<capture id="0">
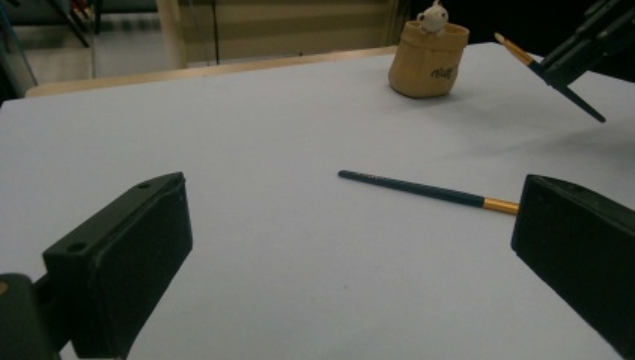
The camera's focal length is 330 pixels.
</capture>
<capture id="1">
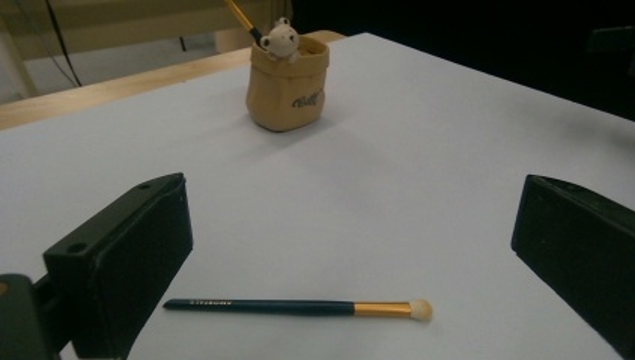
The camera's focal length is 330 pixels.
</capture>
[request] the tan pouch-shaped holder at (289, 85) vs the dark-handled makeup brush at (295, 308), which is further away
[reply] tan pouch-shaped holder
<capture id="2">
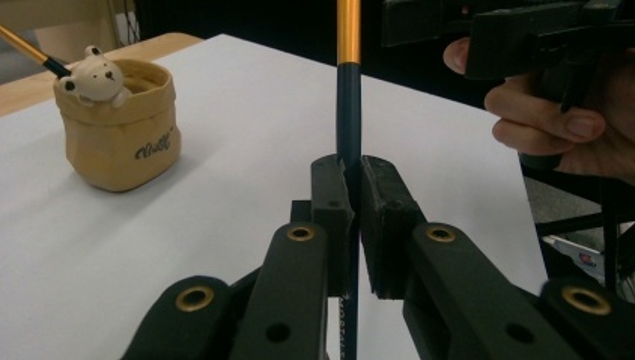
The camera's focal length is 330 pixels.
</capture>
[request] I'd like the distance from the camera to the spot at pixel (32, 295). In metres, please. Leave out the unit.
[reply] 0.19
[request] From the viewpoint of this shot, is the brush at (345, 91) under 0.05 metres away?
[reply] no
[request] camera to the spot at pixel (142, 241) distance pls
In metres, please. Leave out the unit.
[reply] 0.23
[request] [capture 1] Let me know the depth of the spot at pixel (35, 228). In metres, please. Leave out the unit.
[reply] 0.22
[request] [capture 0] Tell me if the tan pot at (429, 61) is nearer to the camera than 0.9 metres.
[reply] yes
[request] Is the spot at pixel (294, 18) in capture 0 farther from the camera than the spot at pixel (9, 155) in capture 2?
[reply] yes
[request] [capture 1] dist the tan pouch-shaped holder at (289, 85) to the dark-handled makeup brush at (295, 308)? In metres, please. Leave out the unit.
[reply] 0.20
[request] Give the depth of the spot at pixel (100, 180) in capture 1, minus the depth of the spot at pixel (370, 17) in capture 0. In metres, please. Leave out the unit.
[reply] -1.59
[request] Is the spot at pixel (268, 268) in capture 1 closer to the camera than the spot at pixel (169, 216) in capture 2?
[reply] yes
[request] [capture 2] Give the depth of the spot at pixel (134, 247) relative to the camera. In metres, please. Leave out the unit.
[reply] 0.22
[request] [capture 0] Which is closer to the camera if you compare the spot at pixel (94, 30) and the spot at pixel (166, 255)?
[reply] spot at pixel (166, 255)
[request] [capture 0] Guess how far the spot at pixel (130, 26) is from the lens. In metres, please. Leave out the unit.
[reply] 3.27
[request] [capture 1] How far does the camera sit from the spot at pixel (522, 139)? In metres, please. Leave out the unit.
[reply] 0.38
